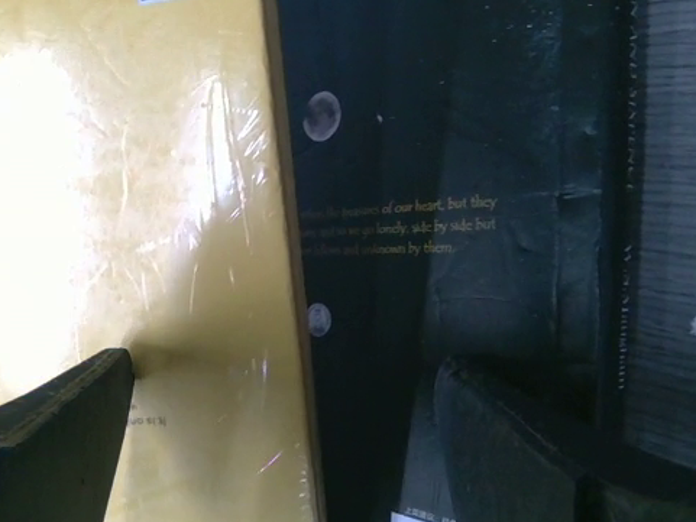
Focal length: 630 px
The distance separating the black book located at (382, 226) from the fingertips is 4.7 centimetres.
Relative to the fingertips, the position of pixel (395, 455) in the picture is lower.
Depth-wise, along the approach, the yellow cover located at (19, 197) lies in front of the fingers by 3.1 centimetres.
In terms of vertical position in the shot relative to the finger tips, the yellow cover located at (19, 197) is further up.
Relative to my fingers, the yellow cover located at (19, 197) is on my left.
